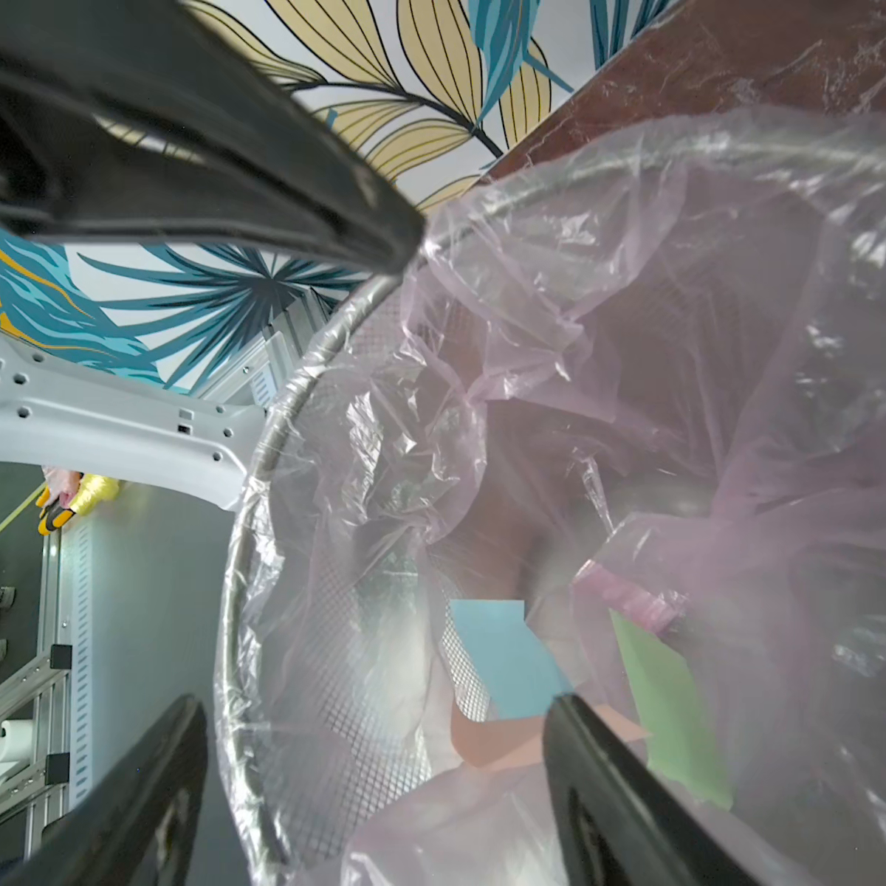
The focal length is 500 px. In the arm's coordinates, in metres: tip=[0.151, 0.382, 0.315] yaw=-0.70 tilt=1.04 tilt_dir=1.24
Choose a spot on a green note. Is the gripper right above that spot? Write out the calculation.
Green note: at (682, 749)
Spot straight below the gripper: (612, 715)
Offset right in the image ≈ 0.043 m
Offset up in the image ≈ -0.009 m
Image right, in the arm's axes = (cos(yaw), sin(yaw)) = (cos(-0.70), sin(-0.70)) = (0.765, -0.644)
Image up, in the arm's axes = (-sin(yaw), cos(yaw)) = (0.644, 0.765)
Move = offset right × image right + offset up × image up = 0.043 × (0.765, -0.644) + (-0.009) × (0.644, 0.765) = (0.027, -0.035) m
New position = tip + move = (0.151, 0.382) + (0.027, -0.035) = (0.178, 0.347) m
Distance to move = √(0.027² + (-0.035)²) = 0.044 m
Lined up (within 0.02 m)? 0.044 ≥ 0.02, so no
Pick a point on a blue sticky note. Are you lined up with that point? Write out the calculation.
Blue sticky note: at (514, 666)
Spot straight below the gripper: (612, 715)
Offset right in the image ≈ -0.032 m
Offset up in the image ≈ 0.023 m
Image right, in the arm's axes = (cos(yaw), sin(yaw)) = (cos(-0.70), sin(-0.70)) = (0.765, -0.644)
Image up, in the arm's axes = (-sin(yaw), cos(yaw)) = (0.644, 0.765)
Move = offset right × image right + offset up × image up = -0.032 × (0.765, -0.644) + 0.023 × (0.644, 0.765) = (-0.010, 0.038) m
New position = tip + move = (0.151, 0.382) + (-0.010, 0.038) = (0.141, 0.420) m
Distance to move = √((-0.010)² + 0.038²) = 0.039 m
Lined up (within 0.02 m)? 0.039 ≥ 0.02, so no
